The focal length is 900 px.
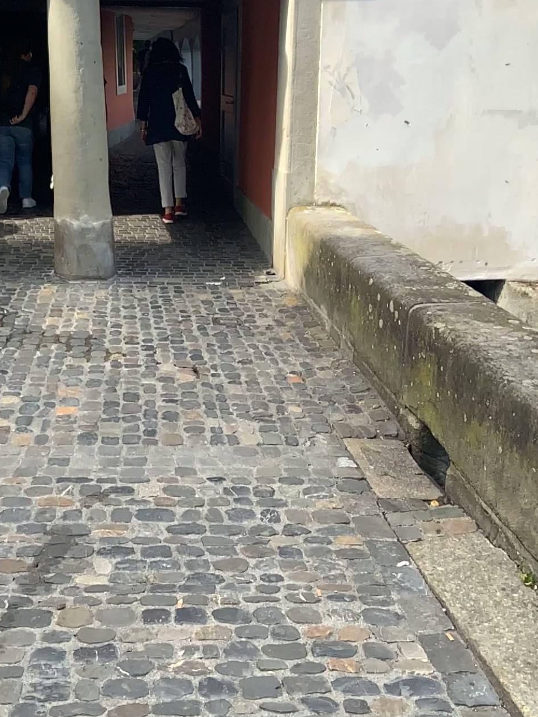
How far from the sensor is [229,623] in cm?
269

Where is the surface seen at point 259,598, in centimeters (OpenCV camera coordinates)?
(-3, 75, 284)

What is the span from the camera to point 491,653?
257 cm

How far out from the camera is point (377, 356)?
4637 mm

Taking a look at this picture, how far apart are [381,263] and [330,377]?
699 mm

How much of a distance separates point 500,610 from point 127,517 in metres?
1.32

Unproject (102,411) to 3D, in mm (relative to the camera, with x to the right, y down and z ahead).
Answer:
(-773, 246, 4164)

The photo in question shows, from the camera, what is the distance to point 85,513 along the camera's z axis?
3.27 metres

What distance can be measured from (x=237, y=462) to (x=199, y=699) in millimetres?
1503

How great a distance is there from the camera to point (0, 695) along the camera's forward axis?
2.29 metres

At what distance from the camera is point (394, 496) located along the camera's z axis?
3.60 metres

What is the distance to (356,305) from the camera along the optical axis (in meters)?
4.86

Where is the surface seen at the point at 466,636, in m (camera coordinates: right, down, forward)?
(0.58, 0.81, 2.67)

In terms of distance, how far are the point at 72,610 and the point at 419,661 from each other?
1.03m

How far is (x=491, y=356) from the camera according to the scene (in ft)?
10.9

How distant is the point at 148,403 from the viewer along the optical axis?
429 cm
